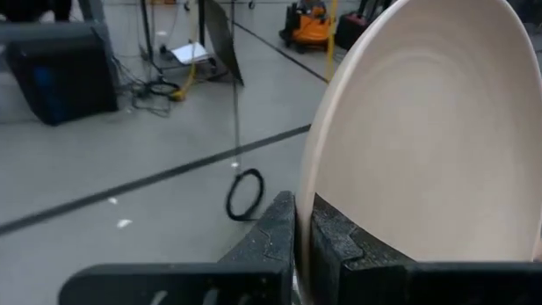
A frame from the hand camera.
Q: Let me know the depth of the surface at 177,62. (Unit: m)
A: 2.73 meters
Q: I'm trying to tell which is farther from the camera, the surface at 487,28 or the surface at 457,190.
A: the surface at 457,190
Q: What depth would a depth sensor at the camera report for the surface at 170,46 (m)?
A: 2.80 meters
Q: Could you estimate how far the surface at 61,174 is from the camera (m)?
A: 1.61 meters
